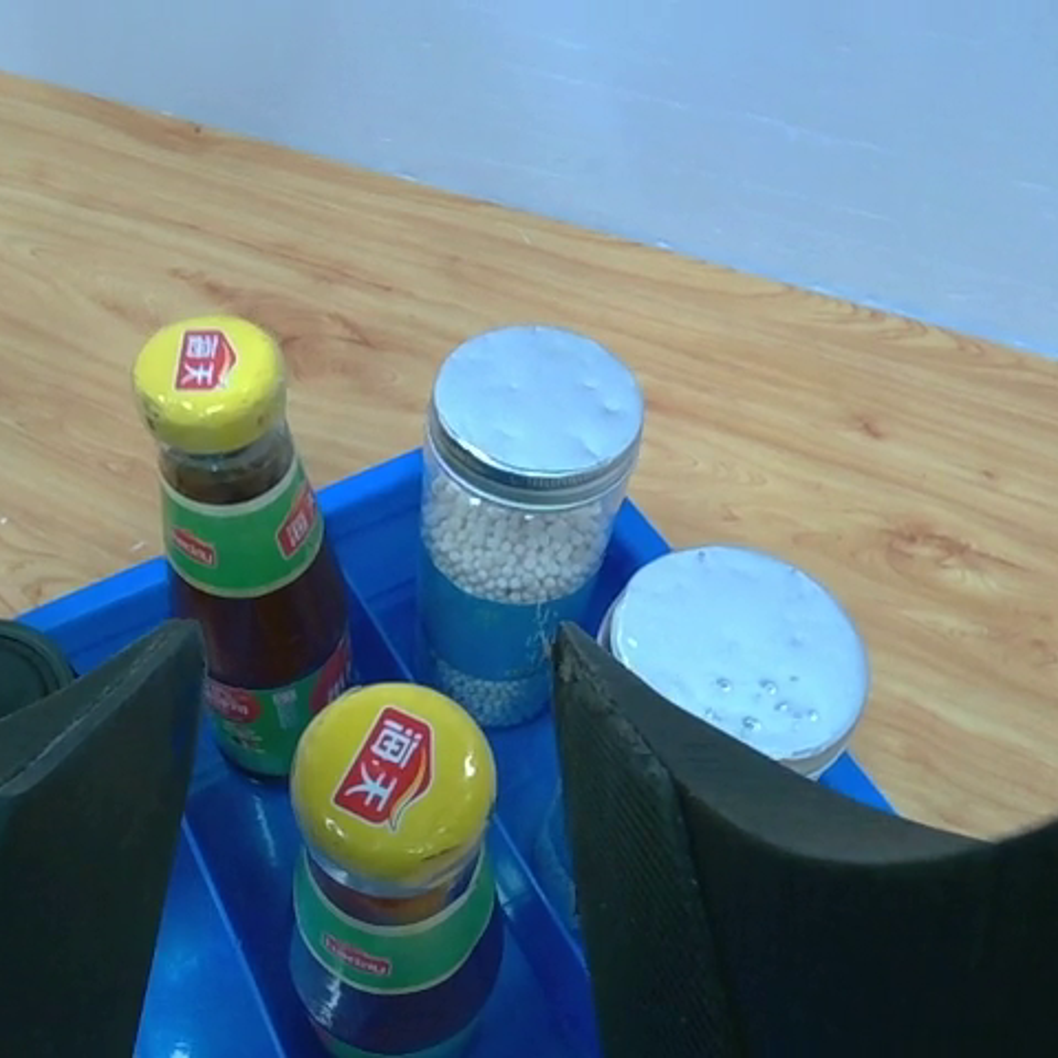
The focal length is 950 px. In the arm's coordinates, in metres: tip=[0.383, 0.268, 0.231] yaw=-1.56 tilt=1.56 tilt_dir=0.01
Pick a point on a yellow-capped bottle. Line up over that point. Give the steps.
Yellow-capped bottle: at (254, 578)
Spot straight below the gripper: (370, 687)
Offset right in the picture ≈ -0.032 m
Offset up in the picture ≈ 0.062 m
Picture right, in the arm's axes = (cos(yaw), sin(yaw)) = (cos(-1.56), sin(-1.56)) = (0.011, -1.000)
Picture up, in the arm's axes = (-sin(yaw), cos(yaw)) = (1.000, 0.011)
Move = offset right · picture right + offset up · picture up = -0.032 · (0.011, -1.000) + 0.062 · (1.000, 0.011) = (0.062, 0.033) m
Target = tip + move = (0.383, 0.268) + (0.062, 0.033) = (0.445, 0.301) m
Distance to move = √(0.062² + 0.033²) = 0.070 m
Already lined up (within 0.02 m)? 0.070 ≥ 0.02, so no
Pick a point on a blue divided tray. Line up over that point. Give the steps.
Blue divided tray: at (223, 1001)
Spot straight below the gripper: (370, 687)
Offset right in the picture ≈ -0.054 m
Offset up in the picture ≈ -0.004 m
Picture right, in the arm's axes = (cos(yaw), sin(yaw)) = (cos(-1.56), sin(-1.56)) = (0.011, -1.000)
Picture up, in the arm's axes = (-sin(yaw), cos(yaw)) = (1.000, 0.011)
Move = offset right · picture right + offset up · picture up = -0.054 · (0.011, -1.000) + (-0.004) · (1.000, 0.011) = (-0.005, 0.054) m
Target = tip + move = (0.383, 0.268) + (-0.005, 0.054) = (0.378, 0.322) m
Distance to move = √((-0.005)² + 0.054²) = 0.054 m
Already lined up (within 0.02 m)? 0.054 ≥ 0.02, so no
